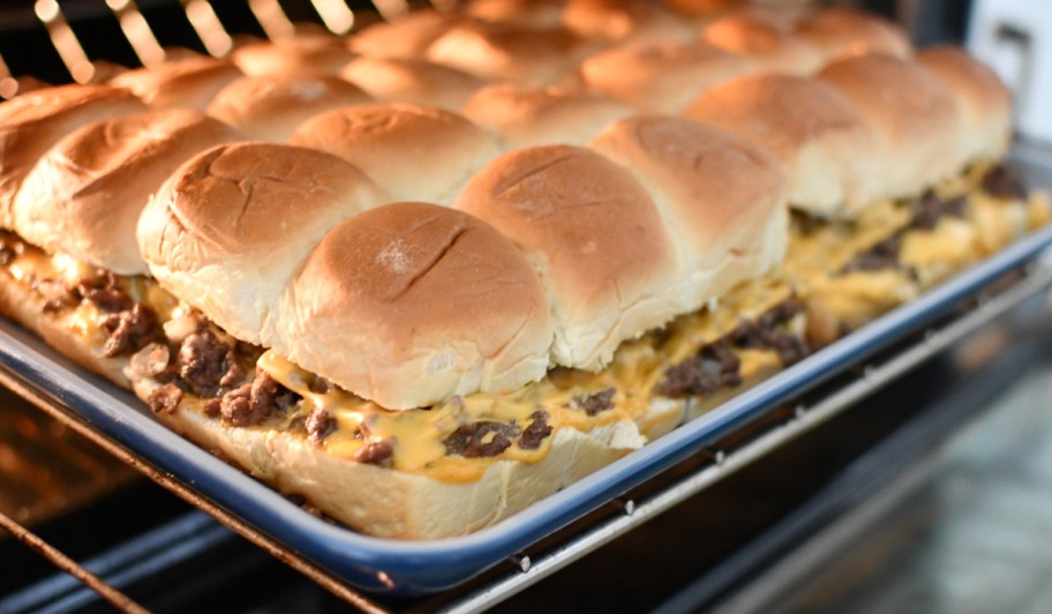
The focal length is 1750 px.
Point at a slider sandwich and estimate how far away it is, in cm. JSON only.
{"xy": [280, 103], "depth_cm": 54.2}
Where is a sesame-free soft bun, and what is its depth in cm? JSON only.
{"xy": [416, 309], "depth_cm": 44.5}
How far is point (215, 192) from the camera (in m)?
0.478
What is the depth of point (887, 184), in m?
0.608
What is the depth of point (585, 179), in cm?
50.1
